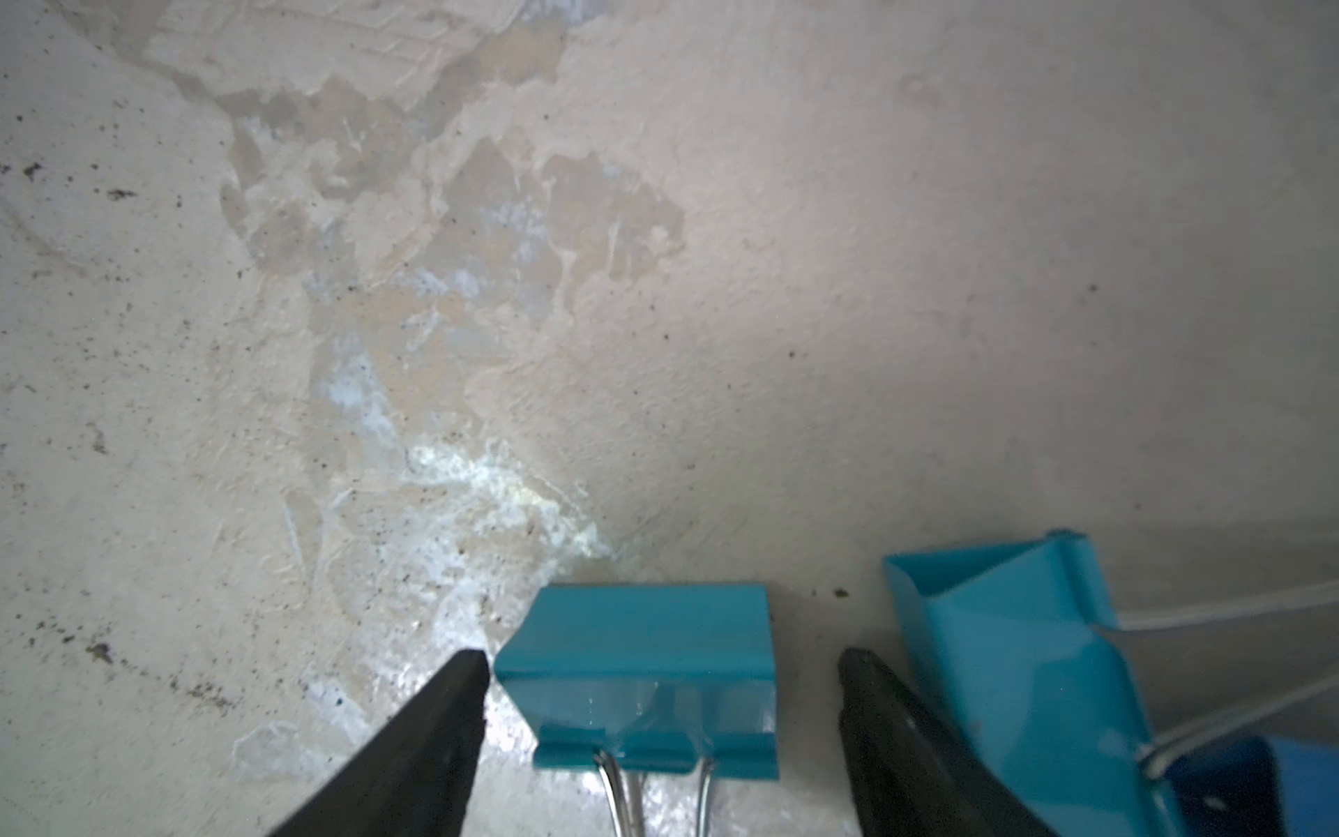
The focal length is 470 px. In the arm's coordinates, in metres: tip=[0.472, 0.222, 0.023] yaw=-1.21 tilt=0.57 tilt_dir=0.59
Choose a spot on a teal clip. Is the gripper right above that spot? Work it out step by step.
Teal clip: at (644, 637)
Where the gripper would land: (664, 683)
Error right in the image ≈ -0.002 m
Error up in the image ≈ 0.011 m
Image right, in the arm's axes = (cos(yaw), sin(yaw)) = (cos(-1.21), sin(-1.21)) = (0.353, -0.936)
Image up, in the arm's axes = (-sin(yaw), cos(yaw)) = (0.936, 0.353)
Move = error right * image right + error up * image up = -0.002 * (0.353, -0.936) + 0.011 * (0.936, 0.353) = (0.010, 0.006) m
Goal = tip + move = (0.472, 0.222) + (0.010, 0.006) = (0.482, 0.228) m
Length of the move = sqrt(0.010^2 + 0.006^2) = 0.012 m
Lined up (within 0.02 m)? 0.012 < 0.02, so yes
